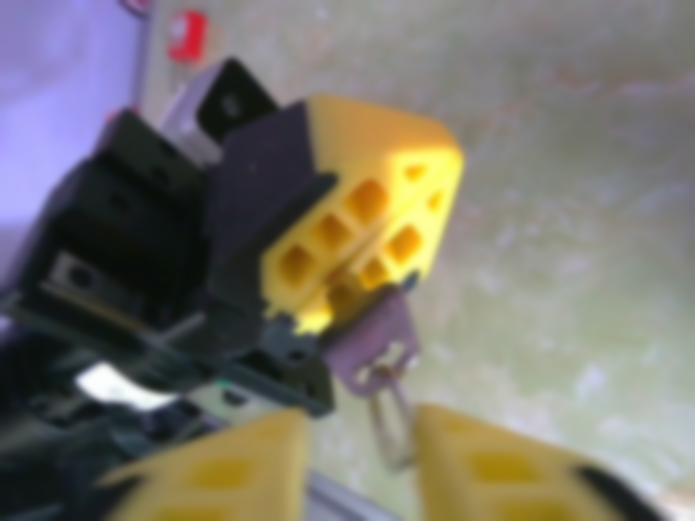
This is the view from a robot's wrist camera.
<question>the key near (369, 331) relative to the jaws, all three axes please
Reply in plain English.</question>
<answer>3 mm right, 18 mm up and 10 mm forward, gripper frame.</answer>
